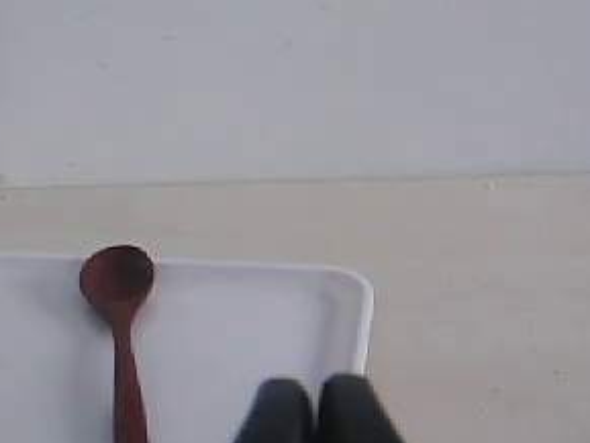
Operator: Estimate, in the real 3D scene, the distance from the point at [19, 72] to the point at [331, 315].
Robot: Looks like 0.281 m.
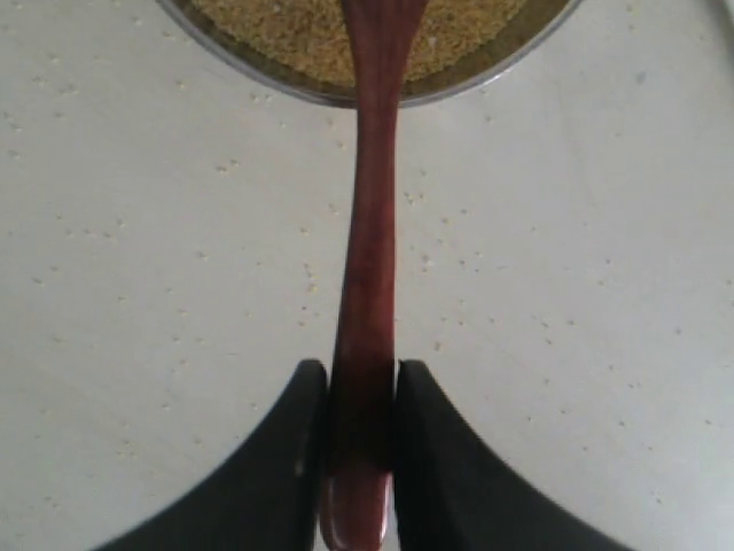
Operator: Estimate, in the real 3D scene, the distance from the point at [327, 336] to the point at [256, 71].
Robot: Looks like 0.130 m.
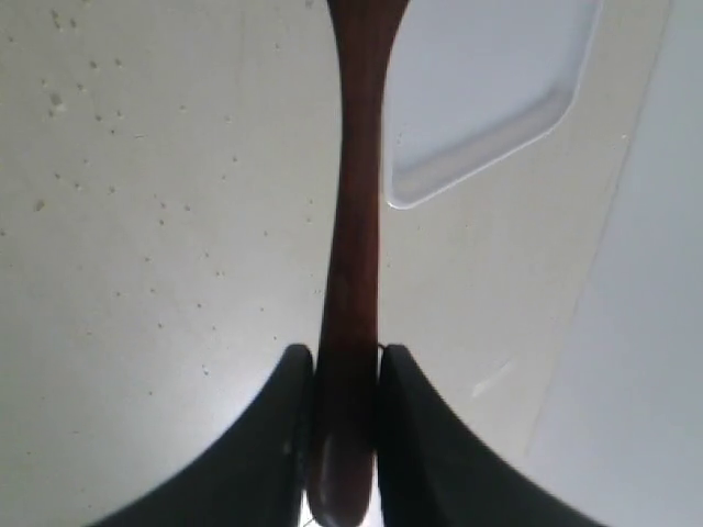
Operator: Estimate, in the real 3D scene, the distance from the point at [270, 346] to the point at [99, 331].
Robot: Looks like 0.119 m.
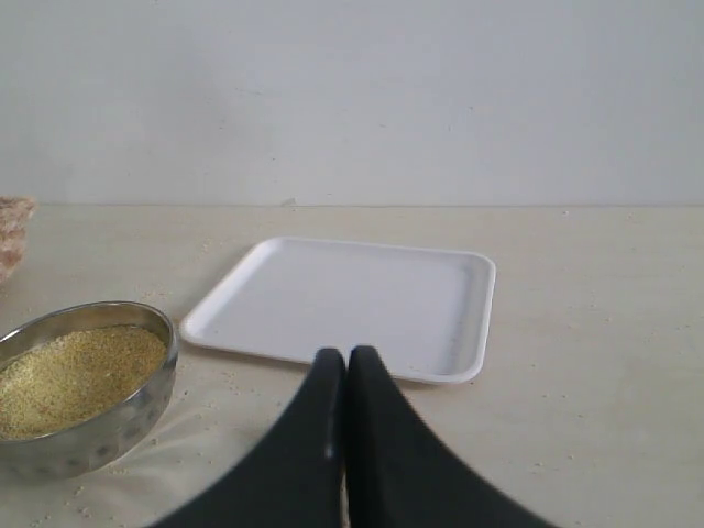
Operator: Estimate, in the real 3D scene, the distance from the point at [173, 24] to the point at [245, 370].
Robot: Looks like 0.423 m.
